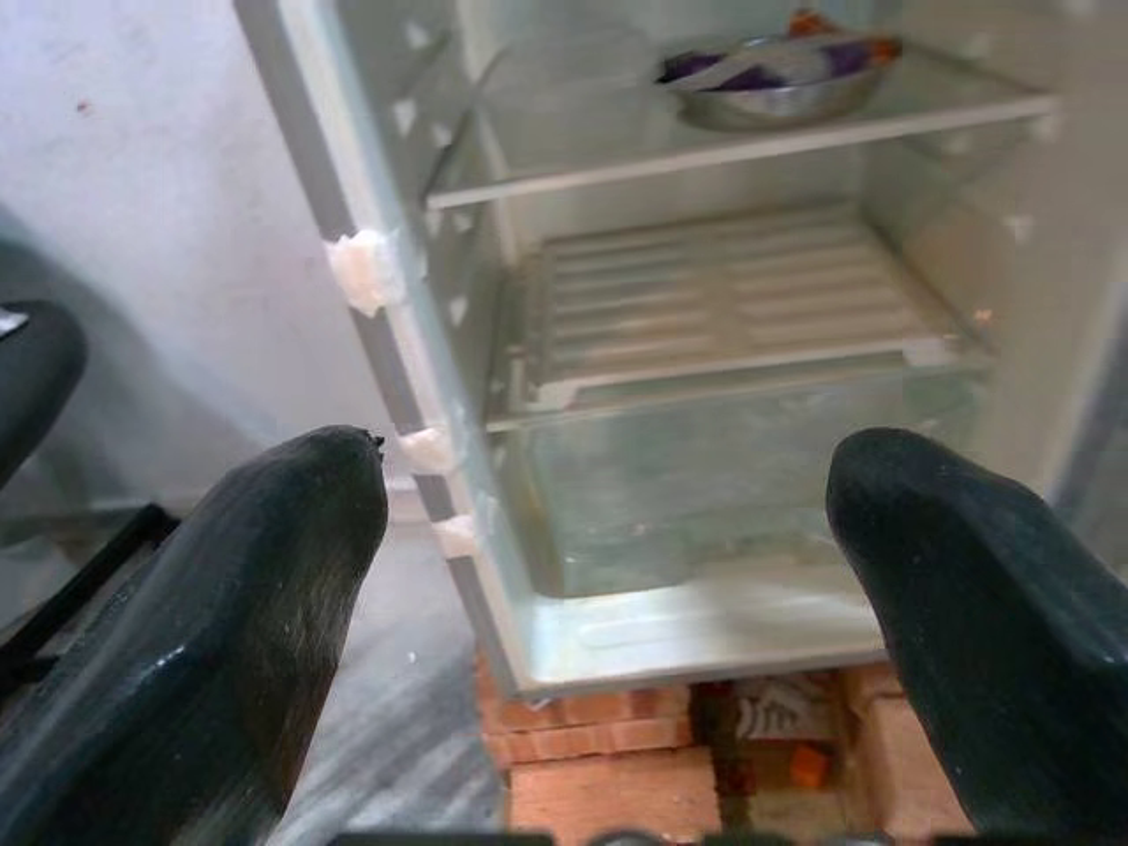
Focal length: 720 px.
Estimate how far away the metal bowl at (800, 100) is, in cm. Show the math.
Physical size ~ 11.6 cm
Endpoints: (684, 115), (873, 92)
Size in pixels = sqrt((873 - 684)**2 + (115 - 92)**2) = 190 px
Depth = focal length * physical size / size in pixels = 720 * 11.6 / 190 = 44.0 cm
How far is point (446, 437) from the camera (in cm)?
45.1
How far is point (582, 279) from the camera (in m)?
0.667
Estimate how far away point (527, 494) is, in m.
0.608
